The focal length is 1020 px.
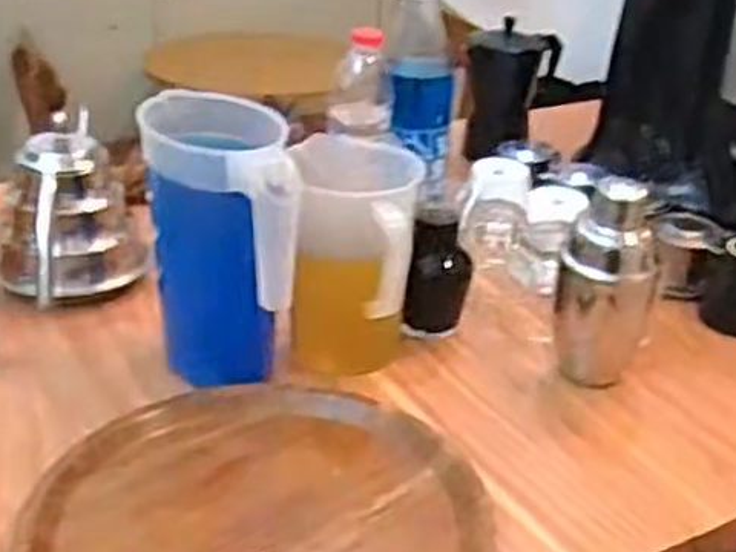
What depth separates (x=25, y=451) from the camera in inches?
29.09

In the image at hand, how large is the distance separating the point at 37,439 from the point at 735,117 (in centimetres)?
80.0

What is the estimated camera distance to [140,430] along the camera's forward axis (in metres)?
0.74

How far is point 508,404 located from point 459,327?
0.12 meters

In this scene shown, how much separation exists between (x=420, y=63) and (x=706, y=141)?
1.142 ft

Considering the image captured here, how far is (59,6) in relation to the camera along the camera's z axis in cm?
254.6

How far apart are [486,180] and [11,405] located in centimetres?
54.0

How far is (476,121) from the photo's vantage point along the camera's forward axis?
1306 mm

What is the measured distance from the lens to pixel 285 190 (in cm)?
70.2

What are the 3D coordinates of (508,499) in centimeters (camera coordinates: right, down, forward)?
(9.8, 15.5, 70.4)

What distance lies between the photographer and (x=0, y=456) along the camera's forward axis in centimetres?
73.2

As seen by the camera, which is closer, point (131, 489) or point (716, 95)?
point (131, 489)

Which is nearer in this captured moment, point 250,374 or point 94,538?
point 94,538

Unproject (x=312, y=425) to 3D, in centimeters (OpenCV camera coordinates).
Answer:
(-4.1, 11.1, 75.7)

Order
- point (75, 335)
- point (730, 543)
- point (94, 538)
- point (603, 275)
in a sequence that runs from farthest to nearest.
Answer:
point (75, 335), point (603, 275), point (730, 543), point (94, 538)

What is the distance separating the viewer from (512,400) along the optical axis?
823 millimetres

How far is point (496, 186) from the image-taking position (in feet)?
3.54

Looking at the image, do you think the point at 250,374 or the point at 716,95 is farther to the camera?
the point at 716,95

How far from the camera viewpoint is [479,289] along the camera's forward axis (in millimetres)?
971

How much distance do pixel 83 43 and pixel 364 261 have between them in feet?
6.46

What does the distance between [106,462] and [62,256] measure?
0.27 meters

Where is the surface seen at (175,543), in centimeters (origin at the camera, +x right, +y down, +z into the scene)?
(-12.1, 16.9, 65.3)

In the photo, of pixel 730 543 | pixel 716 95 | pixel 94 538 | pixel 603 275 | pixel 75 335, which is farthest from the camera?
pixel 716 95
